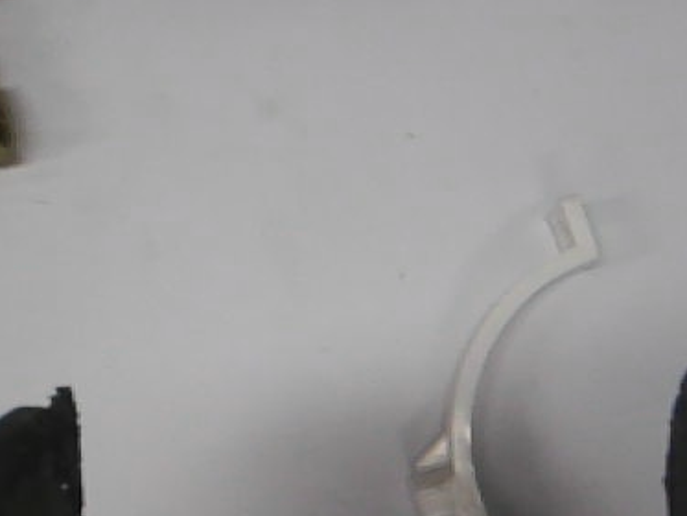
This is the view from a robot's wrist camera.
Q: camera to point <280, 347> distance pls
a: 281 millimeters
b: 396 millimeters
A: a
Q: Range to point <317, 144>?
a: 177 millimeters
b: 294 millimeters
c: 107 millimeters
A: b
Q: Point <463, 67> — depth?
a: 563 millimeters
b: 299 millimeters
c: 1061 millimeters
d: 158 millimeters
A: b
Q: How far away from the viewer does point <172, 222> sit?
a: 289 millimeters
b: 509 millimeters
A: a
